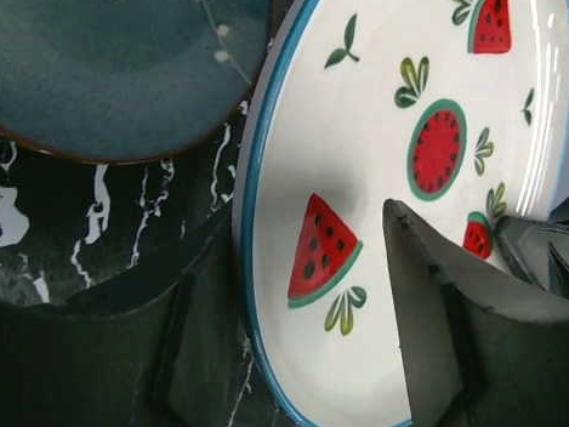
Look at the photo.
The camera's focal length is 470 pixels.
The dark teal plate @ (x=85, y=45) left of the hand?

Yep

In this shot from the gripper camera, is the white plate @ (x=333, y=130) misaligned by more than 1 cm from the direction the gripper points?

Yep

Looking at the frame, which way is the white plate @ (x=333, y=130) from the dark teal plate @ (x=85, y=45), up or down?

Down

To be at the white plate @ (x=333, y=130), must the dark teal plate @ (x=85, y=45) go farther from the camera or closer to it?

Closer

